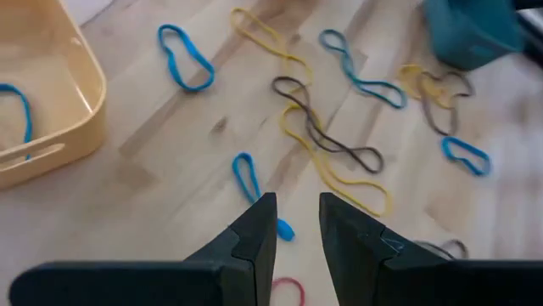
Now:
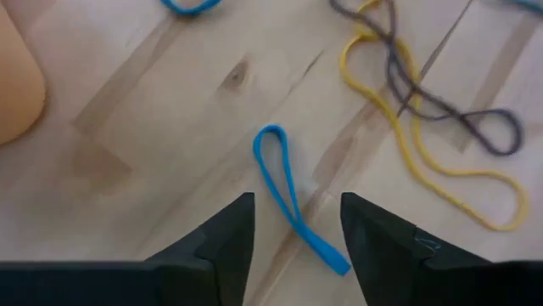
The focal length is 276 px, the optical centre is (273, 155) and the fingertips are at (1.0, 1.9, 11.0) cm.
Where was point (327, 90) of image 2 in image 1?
[274, 135]
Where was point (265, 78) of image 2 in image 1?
[237, 128]
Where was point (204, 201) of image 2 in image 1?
[202, 200]
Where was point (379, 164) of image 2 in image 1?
[306, 177]
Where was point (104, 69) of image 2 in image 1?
[139, 119]
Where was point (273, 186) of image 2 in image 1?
[245, 189]
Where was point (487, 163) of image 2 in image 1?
[367, 177]
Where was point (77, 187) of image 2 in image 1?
[120, 191]
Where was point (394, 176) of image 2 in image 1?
[315, 184]
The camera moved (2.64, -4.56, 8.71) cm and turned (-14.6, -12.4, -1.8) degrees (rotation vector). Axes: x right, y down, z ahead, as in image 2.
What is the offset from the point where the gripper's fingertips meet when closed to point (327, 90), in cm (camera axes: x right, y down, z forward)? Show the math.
Same point in image 1: (274, 135)
Lens distortion: small
With the camera's turn undone = (274, 135) rotated by (14.6, 12.4, 1.8) degrees = (339, 61)
Disparity in y = 61 - 90 = -29 px
Pixels from centre = 61 - 155 = -94 px
Depth = (focal length · move down - pixels from centre · move ahead) / disparity = (276 · (-4.56) - (-94) · 8.71) / (-29) = (-1258.56 - (-818.74)) / (-29) = -439.82 / (-29) = 15.2 cm
Right of the camera = (x - centre x) · depth / focal length = (327 - 273) · 15.2 / 276 = 3.0 cm
Down from the camera = (y - centre y) · depth / focal length = (90 - 155) · 15.2 / 276 = -3.6 cm
From the fingertips = (right, down, depth) - fingertips = (3.0, -3.6, 15.2) - (1.0, 1.9, 11.0) = (2.0, -5.5, 4.2) cm
Would the fingertips close on that exact spot? no
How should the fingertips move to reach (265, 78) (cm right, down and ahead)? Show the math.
Same point in image 1: (237, 128)
Lens distortion: small
With the camera's turn undone = (237, 128) rotated by (14.6, 12.4, 1.8) degrees = (299, 53)
Disparity in x = 299 - 265 = 34 px
Pixels from centre = 299 - 273 = 26 px
Depth = (focal length · move right - pixels from centre · move ahead) / disparity = (276 · 2.64 - 26 · 8.71) / 34 = (728.64 - 226.46) / 34 = 502.18 / 34 = 14.8 cm
Right of the camera = (x - centre x) · depth / focal length = (265 - 273) · 14.8 / 276 = -0.4 cm
Down from the camera = (y - centre y) · depth / focal length = (78 - 155) · 14.8 / 276 = -4.1 cm
From the fingertips = (right, down, depth) - fingertips = (-0.4, -4.1, 14.8) - (1.0, 1.9, 11.0) = (-1.4, -6.0, 3.8) cm
Would the fingertips close on that exact spot? no
